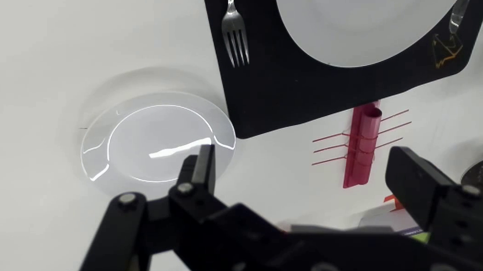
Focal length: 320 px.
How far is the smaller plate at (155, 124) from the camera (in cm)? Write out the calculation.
True span ~ 18.5 cm
Opposite edges: (83, 169), (228, 119)
Span in pixels = sqrt((228 - 83)**2 + (169 - 119)**2) = 153 px
Distance = focal length * true span / span in pixels = 320 * 18.5 / 153 = 38.7 cm
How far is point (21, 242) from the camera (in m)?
0.440
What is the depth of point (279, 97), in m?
0.412
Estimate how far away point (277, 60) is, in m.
0.377
